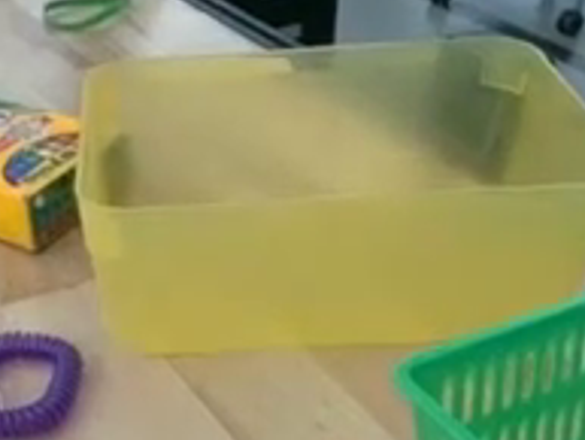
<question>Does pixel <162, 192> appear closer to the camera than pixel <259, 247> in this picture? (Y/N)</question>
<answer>N</answer>
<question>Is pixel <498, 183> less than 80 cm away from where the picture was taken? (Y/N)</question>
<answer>Y</answer>
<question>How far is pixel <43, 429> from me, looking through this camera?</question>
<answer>roughly 32.1 cm</answer>
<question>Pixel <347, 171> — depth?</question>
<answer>roughly 46.5 cm</answer>
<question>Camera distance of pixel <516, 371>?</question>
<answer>roughly 29.7 cm</answer>
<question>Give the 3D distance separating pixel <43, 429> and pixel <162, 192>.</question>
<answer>roughly 15.8 cm</answer>
